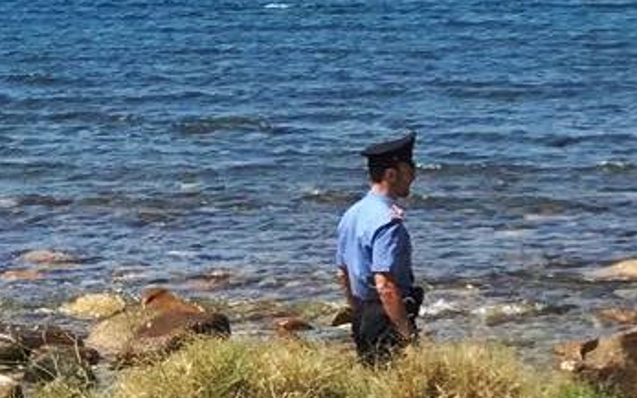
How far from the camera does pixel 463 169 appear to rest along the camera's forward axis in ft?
75.6

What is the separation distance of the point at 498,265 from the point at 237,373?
840cm

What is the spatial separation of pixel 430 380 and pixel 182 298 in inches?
279

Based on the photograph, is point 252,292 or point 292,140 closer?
point 252,292

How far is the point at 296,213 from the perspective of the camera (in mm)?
20413

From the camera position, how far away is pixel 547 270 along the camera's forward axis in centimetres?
1710

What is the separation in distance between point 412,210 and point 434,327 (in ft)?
18.3

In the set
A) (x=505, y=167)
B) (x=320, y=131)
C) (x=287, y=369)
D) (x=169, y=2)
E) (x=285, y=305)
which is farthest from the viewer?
(x=169, y=2)

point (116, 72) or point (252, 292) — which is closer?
point (252, 292)

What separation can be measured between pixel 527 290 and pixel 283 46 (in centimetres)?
2483

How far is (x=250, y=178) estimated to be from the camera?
74.9ft

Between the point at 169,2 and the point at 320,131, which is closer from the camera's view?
the point at 320,131

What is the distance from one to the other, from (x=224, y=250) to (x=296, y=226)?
1413 mm

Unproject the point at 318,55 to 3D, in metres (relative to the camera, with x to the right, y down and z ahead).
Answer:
(0.00, -2.60, 38.33)

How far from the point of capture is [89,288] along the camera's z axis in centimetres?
1683

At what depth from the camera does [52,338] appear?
45.7 ft

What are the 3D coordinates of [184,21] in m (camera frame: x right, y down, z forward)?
(-3.11, -4.13, 48.85)

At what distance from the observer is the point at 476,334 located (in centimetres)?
1463

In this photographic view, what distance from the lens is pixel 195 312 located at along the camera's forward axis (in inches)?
562

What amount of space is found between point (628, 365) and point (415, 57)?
25433 millimetres

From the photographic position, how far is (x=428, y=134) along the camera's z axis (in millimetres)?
26554

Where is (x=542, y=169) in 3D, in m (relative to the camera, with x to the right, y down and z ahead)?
(2.43, -0.32, 22.94)

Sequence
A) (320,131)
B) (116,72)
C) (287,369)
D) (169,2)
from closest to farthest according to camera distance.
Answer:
(287,369)
(320,131)
(116,72)
(169,2)
